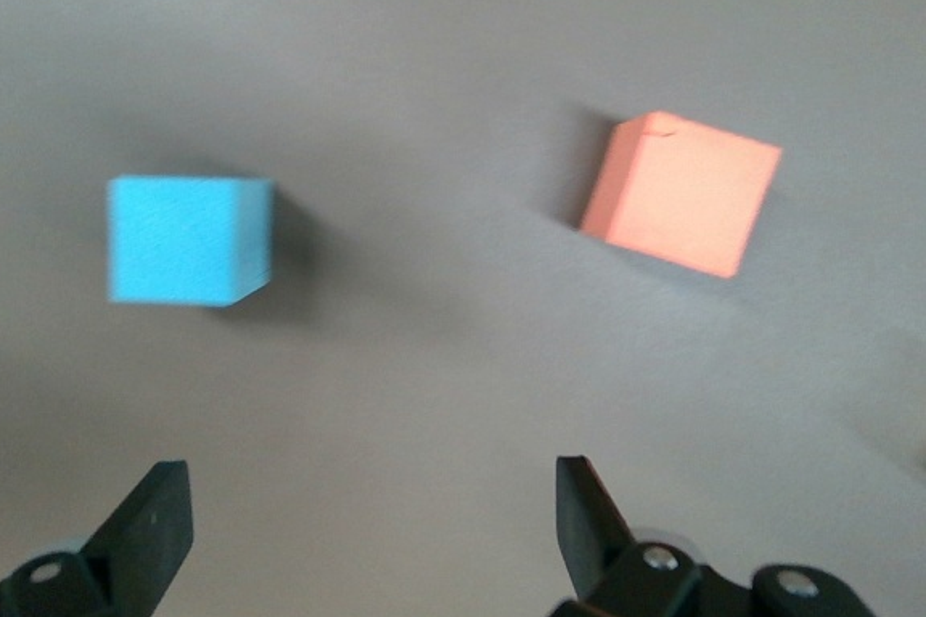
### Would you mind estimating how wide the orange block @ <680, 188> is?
Approx. 7.5 cm

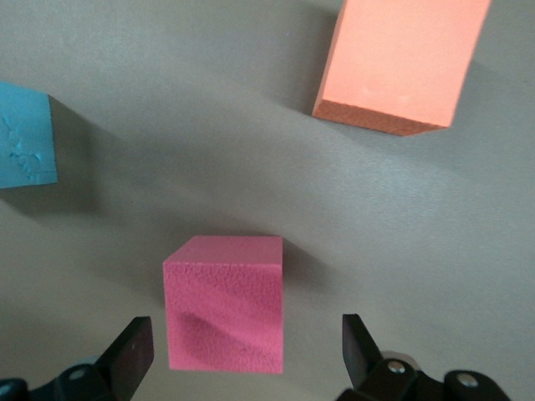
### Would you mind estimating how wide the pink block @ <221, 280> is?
Approx. 5.7 cm

